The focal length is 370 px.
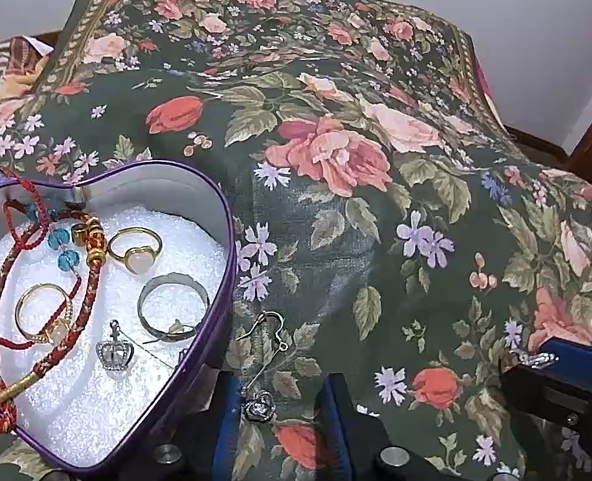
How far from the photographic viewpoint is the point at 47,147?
157 mm

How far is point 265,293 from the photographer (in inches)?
5.36

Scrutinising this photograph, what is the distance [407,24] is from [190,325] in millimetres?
703

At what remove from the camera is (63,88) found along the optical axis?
182 mm

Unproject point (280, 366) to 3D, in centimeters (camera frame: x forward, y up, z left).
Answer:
(12.3, -4.3, 0.5)

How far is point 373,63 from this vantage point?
1.696 ft

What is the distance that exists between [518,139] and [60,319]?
7.312ft

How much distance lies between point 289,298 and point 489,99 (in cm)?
73.7

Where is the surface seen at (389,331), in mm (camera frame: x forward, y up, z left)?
(138, -34, -36)

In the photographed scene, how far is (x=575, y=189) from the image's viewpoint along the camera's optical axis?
0.827ft

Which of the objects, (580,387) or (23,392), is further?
(580,387)

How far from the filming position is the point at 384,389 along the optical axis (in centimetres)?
12.7

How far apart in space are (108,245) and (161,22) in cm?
43.6

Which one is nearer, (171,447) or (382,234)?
(171,447)

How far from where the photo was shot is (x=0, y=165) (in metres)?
0.143

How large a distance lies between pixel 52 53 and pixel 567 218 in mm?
551

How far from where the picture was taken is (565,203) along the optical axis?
0.209 meters

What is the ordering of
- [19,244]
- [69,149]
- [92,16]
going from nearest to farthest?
[19,244] < [69,149] < [92,16]

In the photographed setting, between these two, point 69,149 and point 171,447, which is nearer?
point 171,447

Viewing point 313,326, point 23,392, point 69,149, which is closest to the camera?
point 23,392

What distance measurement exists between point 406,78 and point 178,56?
0.344 meters

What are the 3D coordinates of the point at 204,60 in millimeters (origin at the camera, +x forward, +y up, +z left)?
(417, 228, 110)

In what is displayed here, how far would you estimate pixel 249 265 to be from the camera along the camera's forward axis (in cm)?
14.0
